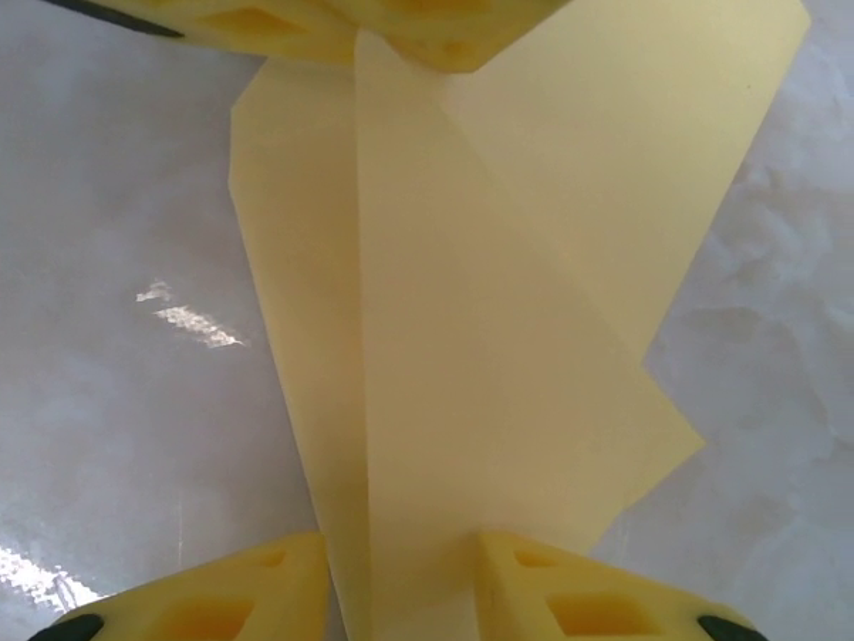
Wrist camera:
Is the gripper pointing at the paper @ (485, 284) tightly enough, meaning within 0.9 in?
No
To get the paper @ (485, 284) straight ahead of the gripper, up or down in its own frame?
Up
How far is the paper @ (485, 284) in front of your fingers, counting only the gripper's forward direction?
36 mm
